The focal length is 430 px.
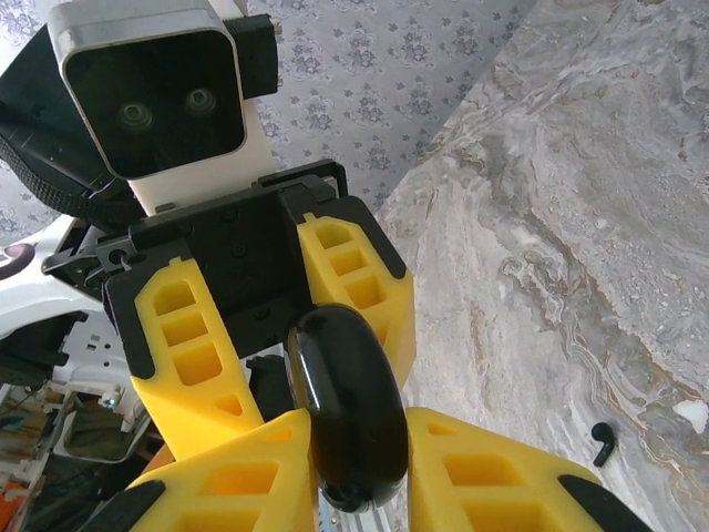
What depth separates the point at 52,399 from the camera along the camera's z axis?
3338 millimetres

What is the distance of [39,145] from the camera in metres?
0.213

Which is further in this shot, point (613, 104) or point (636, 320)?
point (613, 104)

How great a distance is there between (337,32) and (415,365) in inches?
19.37

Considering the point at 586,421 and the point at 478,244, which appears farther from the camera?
the point at 478,244

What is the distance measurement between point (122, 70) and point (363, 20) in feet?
2.052

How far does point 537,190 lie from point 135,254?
0.446 meters

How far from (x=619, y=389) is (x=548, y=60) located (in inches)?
17.00

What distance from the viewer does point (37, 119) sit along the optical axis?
0.680ft

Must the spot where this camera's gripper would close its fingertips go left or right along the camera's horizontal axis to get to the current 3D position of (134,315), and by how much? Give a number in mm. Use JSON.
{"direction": "left", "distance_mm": 62}

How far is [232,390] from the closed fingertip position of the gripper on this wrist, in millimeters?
35

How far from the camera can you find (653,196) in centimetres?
37.5

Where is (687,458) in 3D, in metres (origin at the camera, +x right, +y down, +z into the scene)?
(0.220, 0.127, 0.284)

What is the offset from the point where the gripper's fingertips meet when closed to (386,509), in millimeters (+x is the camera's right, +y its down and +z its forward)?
(31, 227, 372)

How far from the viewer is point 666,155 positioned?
1.250 feet

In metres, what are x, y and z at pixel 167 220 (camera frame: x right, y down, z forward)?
(-0.063, -0.016, 0.145)

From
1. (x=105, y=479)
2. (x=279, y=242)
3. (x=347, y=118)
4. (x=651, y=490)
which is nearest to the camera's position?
(x=279, y=242)

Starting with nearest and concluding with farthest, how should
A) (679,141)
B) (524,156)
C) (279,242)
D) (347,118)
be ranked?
(279,242) < (679,141) < (524,156) < (347,118)

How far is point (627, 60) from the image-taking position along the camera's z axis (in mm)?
459

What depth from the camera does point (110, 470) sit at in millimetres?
2939

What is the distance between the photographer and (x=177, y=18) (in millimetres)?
108

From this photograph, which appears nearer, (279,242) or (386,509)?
(279,242)

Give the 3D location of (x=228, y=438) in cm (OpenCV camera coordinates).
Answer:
(-3.0, 4.1, 10.2)

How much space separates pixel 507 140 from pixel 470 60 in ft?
0.770

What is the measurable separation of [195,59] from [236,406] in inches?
3.53

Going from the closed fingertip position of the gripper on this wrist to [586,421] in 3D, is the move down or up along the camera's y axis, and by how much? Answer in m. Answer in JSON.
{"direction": "down", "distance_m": 0.088}

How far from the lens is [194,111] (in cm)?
12.3
